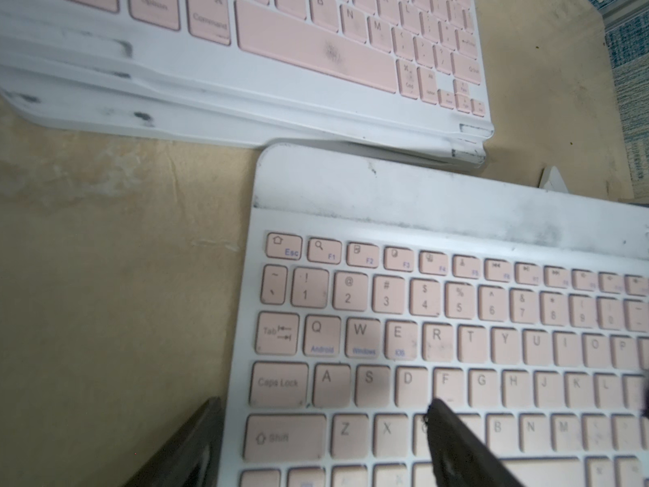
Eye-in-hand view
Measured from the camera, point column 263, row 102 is 10.6 cm away.
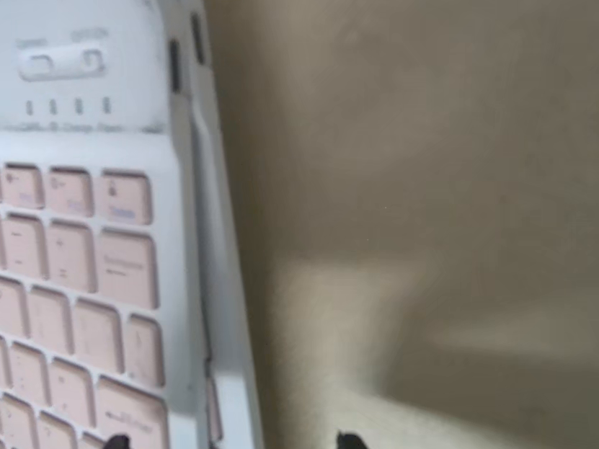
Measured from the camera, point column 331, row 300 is 11.3 cm away.
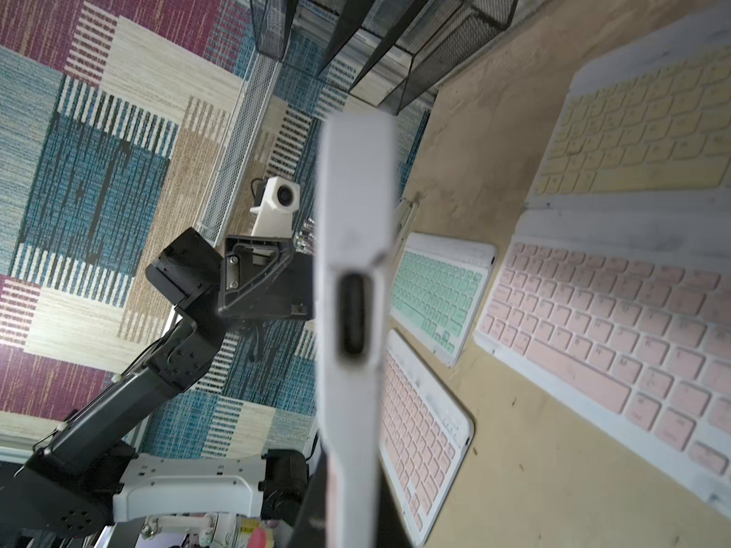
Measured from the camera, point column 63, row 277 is 61.2 cm away.
